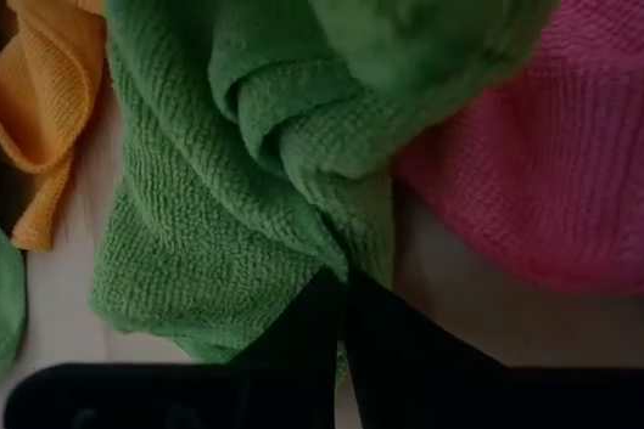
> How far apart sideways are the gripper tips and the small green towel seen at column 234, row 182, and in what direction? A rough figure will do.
0.03 metres to the left
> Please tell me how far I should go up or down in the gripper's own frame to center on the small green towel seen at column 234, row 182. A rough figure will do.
0.03 metres up
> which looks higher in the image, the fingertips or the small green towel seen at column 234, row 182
the small green towel seen at column 234, row 182
